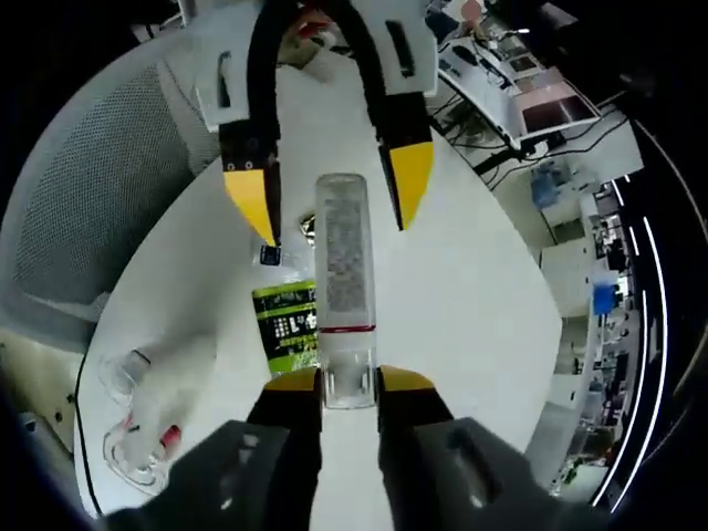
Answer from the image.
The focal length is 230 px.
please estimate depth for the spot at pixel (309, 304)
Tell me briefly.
About 25.9cm.
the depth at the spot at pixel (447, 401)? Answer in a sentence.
It's roughly 32.2cm from the lens.
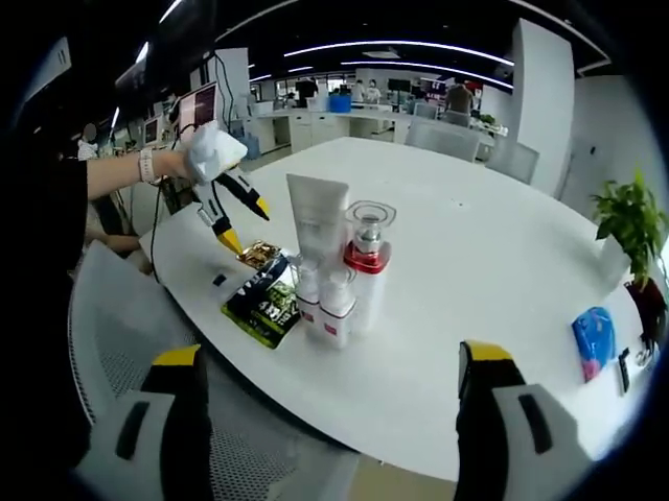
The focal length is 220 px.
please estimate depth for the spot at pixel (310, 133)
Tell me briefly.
About 264.0cm.
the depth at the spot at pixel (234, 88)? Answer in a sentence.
It's roughly 301.6cm from the lens.
